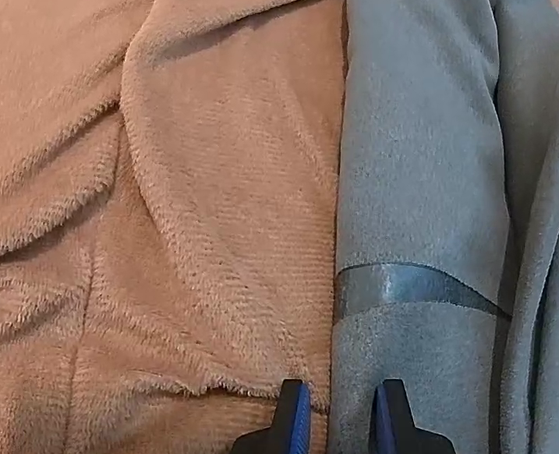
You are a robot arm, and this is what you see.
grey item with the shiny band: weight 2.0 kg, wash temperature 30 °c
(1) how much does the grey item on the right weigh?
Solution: it weighs 2.0 kg.
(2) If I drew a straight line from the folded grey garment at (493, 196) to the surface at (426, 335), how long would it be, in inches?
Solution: About 2.4 inches
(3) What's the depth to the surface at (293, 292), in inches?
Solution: About 5.1 inches
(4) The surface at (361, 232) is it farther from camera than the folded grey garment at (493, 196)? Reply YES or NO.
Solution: NO
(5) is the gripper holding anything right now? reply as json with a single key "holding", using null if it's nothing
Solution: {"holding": null}
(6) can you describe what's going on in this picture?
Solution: a fuzzy tan cloth with loose folds fills the left side, and a smoother grey cloth with a shiny dark band lies along the right. two dark gripper fingers with a bluish sheen poke in at the bottom, spread apart.
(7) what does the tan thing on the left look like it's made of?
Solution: soft, fuzzy plush fabric
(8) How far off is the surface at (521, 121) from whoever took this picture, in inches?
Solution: About 6.8 inches
